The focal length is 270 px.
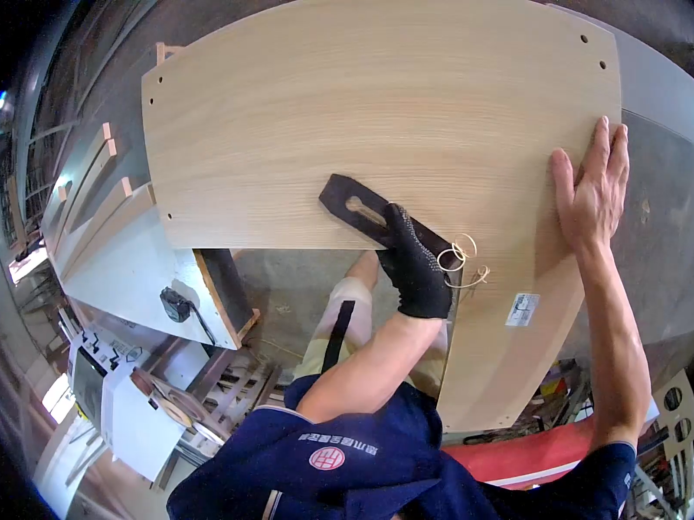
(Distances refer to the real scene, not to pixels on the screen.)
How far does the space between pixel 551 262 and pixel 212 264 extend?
566 mm

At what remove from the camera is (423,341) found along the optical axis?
304mm

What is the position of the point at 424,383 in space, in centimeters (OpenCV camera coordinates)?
(16.4, 27.0, 52.1)

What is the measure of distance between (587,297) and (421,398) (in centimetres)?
39.1

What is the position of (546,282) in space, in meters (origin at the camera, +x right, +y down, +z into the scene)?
(0.277, 0.032, 0.297)

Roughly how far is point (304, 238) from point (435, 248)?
16.6 cm

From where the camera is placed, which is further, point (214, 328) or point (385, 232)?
point (214, 328)

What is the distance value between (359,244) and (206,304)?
0.358 m

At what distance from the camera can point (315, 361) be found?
540 mm

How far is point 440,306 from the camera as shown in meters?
0.300

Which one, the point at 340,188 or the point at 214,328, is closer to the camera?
the point at 340,188

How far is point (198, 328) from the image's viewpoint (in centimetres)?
52.9

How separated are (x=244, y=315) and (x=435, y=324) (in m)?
0.424

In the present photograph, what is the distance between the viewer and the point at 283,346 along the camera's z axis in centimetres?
163.1

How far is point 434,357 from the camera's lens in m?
0.566

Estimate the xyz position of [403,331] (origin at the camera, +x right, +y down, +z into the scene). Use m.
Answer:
(0.064, 0.083, 0.296)

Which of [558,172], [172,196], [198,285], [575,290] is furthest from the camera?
[198,285]

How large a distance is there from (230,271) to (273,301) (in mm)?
1034

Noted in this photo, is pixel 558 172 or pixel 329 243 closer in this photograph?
pixel 558 172

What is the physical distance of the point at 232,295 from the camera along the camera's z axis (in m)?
0.520

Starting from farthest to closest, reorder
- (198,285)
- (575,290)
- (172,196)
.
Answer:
1. (198,285)
2. (172,196)
3. (575,290)

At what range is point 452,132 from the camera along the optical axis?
0.789ft

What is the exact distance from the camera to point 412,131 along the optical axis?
0.250 m
